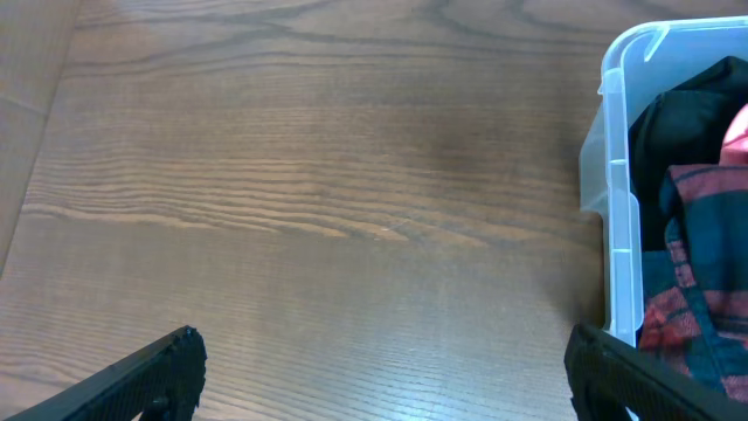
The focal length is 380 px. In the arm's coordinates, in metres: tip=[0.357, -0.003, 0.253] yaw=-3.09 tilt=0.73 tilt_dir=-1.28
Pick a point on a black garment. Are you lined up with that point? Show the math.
Black garment: at (676, 133)
Where the gripper would land if it went straight down: (436, 318)
Gap right in the image ≈ 0.169 m
Gap up in the image ≈ 0.122 m
Image right, in the arm's axes = (cos(yaw), sin(yaw)) = (cos(-3.09), sin(-3.09)) = (-0.999, -0.052)
Image up, in the arm's axes = (-sin(yaw), cos(yaw)) = (0.052, -0.999)
Move = gap right × image right + gap up × image up = 0.169 × (-0.999, -0.052) + 0.122 × (0.052, -0.999) = (-0.162, -0.131) m
Goal = tip + move = (0.357, -0.003) + (-0.162, -0.131) = (0.195, -0.134) m
Length of the move = √((-0.162)² + (-0.131)²) = 0.208 m
Lined up (within 0.02 m)? 0.208 ≥ 0.02, so no
